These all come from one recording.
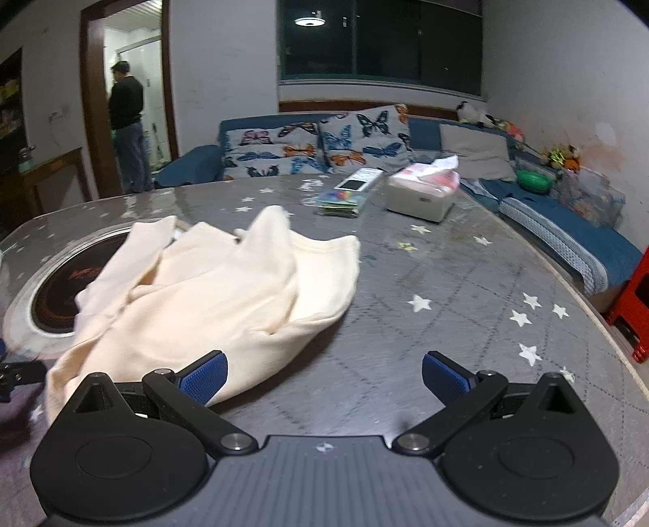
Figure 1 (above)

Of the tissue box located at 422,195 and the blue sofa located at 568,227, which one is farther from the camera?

The blue sofa

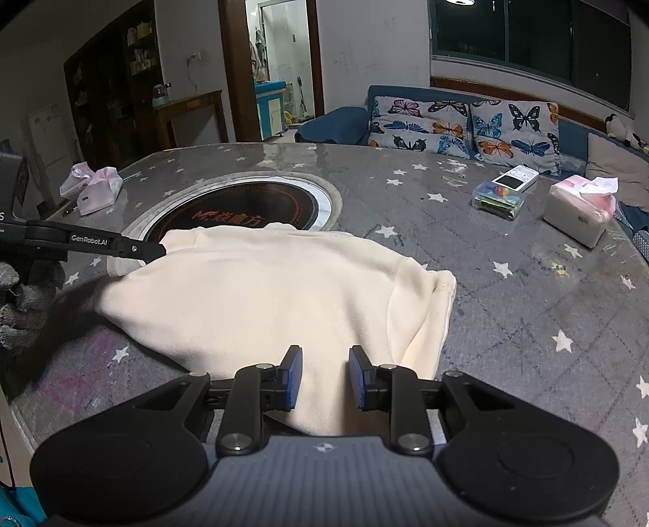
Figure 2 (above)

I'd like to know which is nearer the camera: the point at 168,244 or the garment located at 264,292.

The garment located at 264,292

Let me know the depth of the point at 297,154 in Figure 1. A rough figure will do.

1.78m

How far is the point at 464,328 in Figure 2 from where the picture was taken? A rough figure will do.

0.20m

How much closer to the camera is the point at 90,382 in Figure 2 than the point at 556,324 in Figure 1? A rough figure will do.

0.05m

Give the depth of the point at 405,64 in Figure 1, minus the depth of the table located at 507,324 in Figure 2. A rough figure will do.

2.07m

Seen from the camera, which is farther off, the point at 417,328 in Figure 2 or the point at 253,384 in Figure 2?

The point at 417,328 in Figure 2

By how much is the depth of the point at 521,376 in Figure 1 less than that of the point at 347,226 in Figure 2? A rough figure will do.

0.14m

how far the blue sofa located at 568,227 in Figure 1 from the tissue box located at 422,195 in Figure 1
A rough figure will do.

1.35m

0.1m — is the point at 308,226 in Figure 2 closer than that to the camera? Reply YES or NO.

NO

